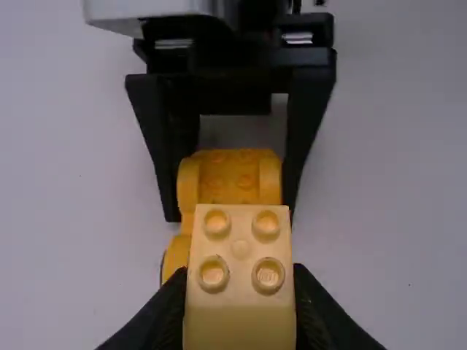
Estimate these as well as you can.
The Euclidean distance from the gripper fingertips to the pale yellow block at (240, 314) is 1.6 centimeters.
